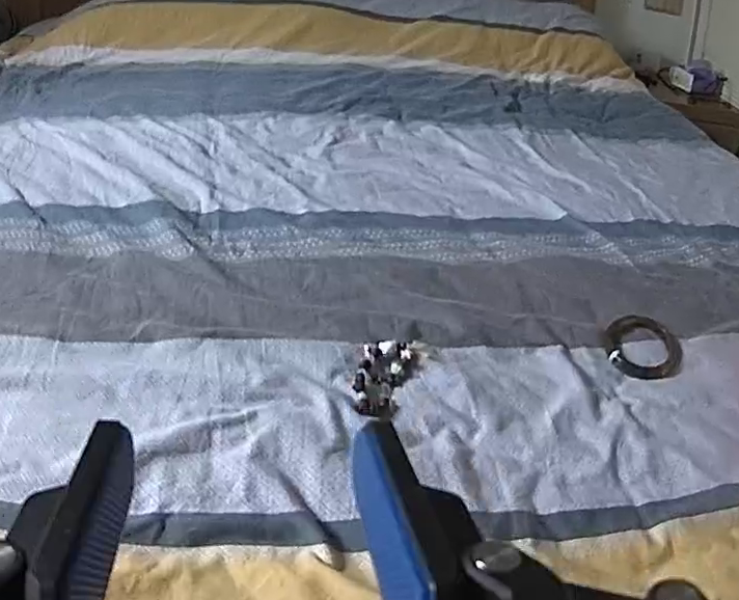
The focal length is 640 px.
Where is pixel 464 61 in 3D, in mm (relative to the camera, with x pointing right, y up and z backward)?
(239, 551, -1419)

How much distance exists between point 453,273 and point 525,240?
5.31 inches

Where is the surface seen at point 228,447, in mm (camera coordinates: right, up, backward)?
(-97, -106, -436)

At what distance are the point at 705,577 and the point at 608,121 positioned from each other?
1.034 metres

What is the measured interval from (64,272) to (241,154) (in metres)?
0.356

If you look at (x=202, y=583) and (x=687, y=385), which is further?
(x=687, y=385)

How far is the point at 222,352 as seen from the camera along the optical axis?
1.707 ft

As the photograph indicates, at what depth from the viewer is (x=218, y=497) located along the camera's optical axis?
0.400 meters

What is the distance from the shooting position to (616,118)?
1.240m

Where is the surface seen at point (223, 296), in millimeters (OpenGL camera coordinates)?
(-136, 3, -587)

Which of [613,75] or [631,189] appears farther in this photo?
[613,75]

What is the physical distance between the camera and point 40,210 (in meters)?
0.692

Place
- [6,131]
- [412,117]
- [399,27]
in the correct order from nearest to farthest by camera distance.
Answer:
[6,131]
[412,117]
[399,27]

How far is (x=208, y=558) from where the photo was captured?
36.4 centimetres

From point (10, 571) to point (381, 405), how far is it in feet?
1.407

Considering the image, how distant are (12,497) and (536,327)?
471 millimetres

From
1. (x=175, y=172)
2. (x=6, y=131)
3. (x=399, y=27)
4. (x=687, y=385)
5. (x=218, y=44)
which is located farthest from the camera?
(x=399, y=27)

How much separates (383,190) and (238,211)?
0.199 meters

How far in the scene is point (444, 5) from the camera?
60.98 inches

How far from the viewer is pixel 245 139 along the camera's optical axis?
3.037 ft

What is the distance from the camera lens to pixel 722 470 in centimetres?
46.3

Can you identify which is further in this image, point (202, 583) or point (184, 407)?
point (184, 407)

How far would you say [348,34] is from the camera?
1.403 m
